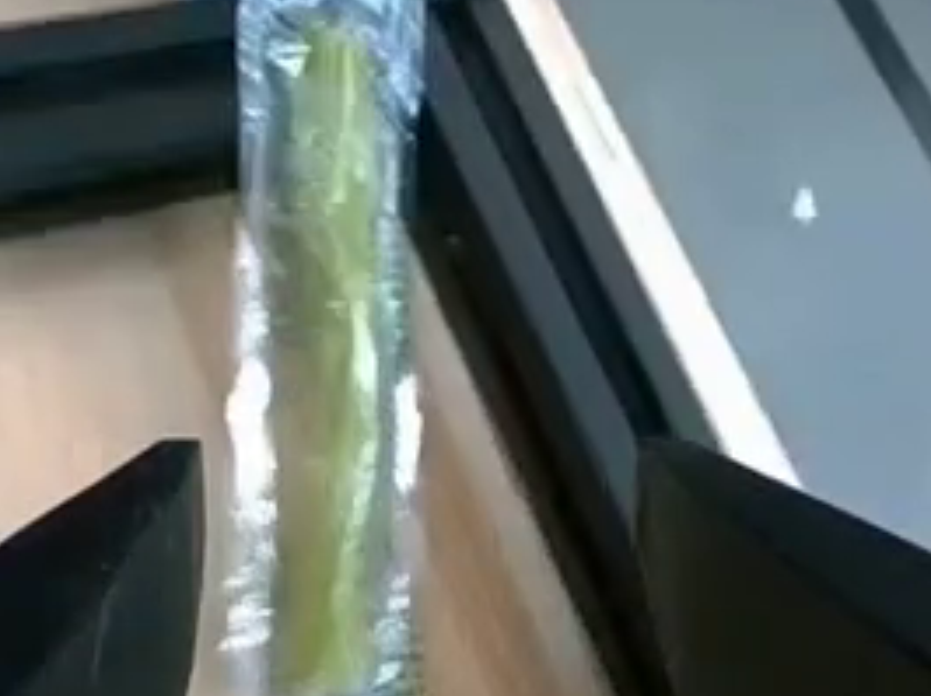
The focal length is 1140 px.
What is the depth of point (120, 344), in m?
0.148
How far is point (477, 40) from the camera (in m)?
0.162
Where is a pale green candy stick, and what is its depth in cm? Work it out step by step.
Position in the image: (327, 323)
Endpoints: (240, 345), (411, 347)
Apparent size = √((411 - 240)² + (347 - 345)²) = 171 px
Physical size ≈ 2.1 cm
Depth = focal length · physical size / apparent size = 1140 · 2.1 / 171 = 14.0 cm
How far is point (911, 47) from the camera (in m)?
1.646
